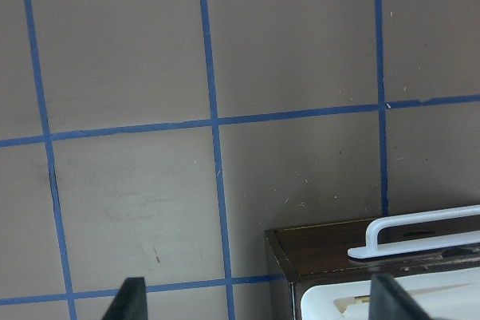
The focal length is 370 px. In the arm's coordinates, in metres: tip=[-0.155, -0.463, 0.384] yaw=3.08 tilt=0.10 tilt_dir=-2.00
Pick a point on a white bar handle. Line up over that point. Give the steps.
White bar handle: at (374, 250)
Going straight down, the gripper lands at: (236, 186)
Gap right in the image ≈ 0.135 m
Gap up in the image ≈ -0.050 m
Image right, in the arm's axes = (cos(yaw), sin(yaw)) = (cos(3.08), sin(3.08)) = (-0.998, 0.062)
Image up, in the arm's axes = (-sin(yaw), cos(yaw)) = (-0.062, -0.998)
Move = gap right * image right + gap up * image up = 0.135 * (-0.998, 0.062) + (-0.050) * (-0.062, -0.998) = (-0.132, 0.058) m
Target = tip + move = (-0.155, -0.463) + (-0.132, 0.058) = (-0.287, -0.405) m
Distance to move = sqrt((-0.132)^2 + 0.058^2) = 0.144 m
Lined up already (within 0.02 m)? 0.144 >= 0.02, so no
